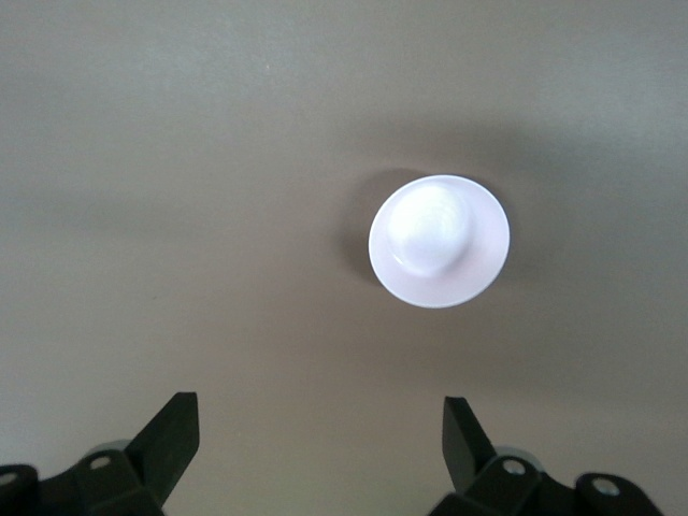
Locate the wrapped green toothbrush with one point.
This photo doesn't show any wrapped green toothbrush.
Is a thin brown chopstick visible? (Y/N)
N
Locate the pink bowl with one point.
(439, 240)
